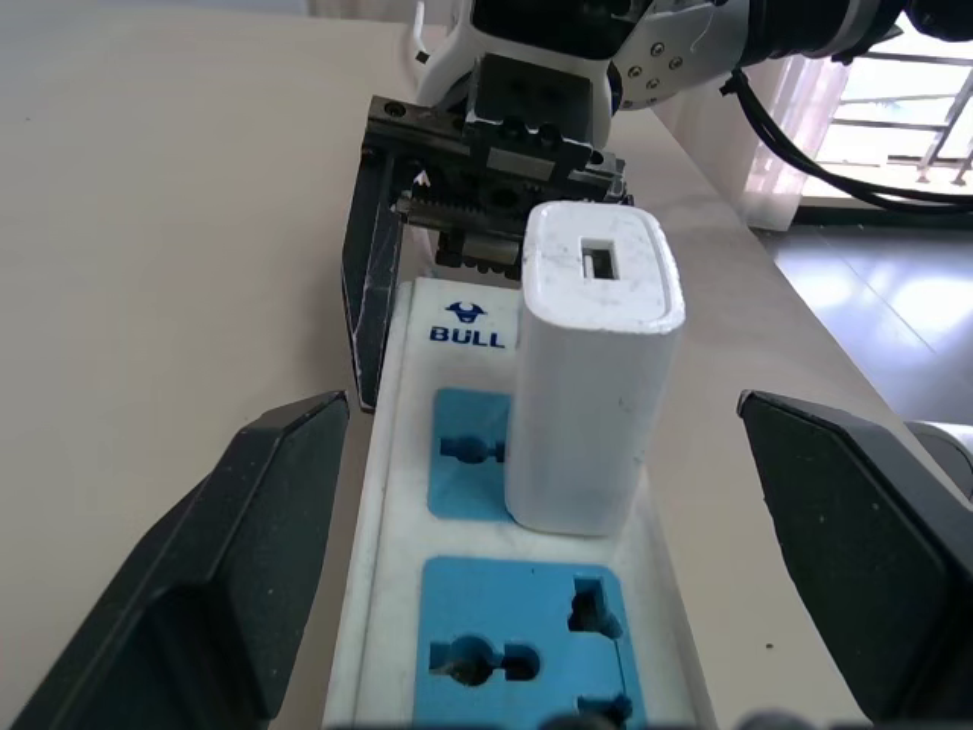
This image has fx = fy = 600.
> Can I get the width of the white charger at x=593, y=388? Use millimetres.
22 mm
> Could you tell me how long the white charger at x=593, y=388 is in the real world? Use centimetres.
5.9 cm
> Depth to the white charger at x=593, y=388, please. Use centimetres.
8.8 cm
